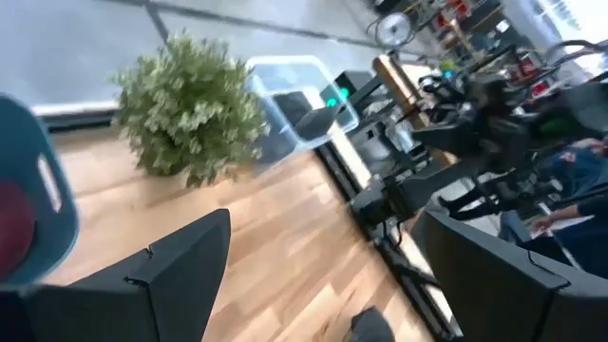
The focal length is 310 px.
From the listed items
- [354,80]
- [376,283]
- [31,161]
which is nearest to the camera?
[31,161]

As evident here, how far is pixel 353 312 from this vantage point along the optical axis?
2.195ft

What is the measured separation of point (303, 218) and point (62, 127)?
473mm

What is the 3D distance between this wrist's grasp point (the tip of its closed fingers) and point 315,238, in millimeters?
609

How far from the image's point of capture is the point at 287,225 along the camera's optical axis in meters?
0.67

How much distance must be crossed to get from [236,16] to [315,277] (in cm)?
243.2

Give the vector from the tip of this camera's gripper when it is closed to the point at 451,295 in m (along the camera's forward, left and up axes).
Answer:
(-0.020, -0.032, -0.017)

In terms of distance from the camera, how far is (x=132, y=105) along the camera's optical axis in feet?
1.19

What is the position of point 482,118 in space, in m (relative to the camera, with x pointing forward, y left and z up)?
(0.439, -0.252, 0.079)

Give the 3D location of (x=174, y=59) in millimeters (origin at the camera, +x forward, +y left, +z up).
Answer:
(372, 160, 139)

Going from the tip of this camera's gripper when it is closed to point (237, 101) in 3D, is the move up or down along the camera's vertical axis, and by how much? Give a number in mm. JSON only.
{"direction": "up", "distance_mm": 109}

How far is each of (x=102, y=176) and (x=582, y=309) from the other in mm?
515

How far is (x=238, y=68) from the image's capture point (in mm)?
404

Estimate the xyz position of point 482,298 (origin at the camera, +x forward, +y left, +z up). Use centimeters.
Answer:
(7.6, -4.4, -3.1)

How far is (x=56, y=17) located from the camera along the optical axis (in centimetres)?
138.7

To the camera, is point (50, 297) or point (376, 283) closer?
point (50, 297)

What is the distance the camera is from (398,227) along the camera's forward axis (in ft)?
2.82

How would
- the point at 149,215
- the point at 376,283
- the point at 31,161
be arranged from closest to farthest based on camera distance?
the point at 31,161
the point at 149,215
the point at 376,283

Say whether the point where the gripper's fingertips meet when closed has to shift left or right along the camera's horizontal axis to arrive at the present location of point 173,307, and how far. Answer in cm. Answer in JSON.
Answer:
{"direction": "left", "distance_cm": 4.0}

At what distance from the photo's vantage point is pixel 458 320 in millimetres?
87

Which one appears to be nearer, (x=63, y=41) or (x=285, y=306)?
(x=285, y=306)

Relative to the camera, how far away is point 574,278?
61 mm

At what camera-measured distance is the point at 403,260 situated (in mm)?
835

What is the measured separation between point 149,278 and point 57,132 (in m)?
0.49

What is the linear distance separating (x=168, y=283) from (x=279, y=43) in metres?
2.95

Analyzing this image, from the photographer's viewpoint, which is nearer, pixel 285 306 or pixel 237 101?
pixel 237 101

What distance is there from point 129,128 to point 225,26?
2256mm
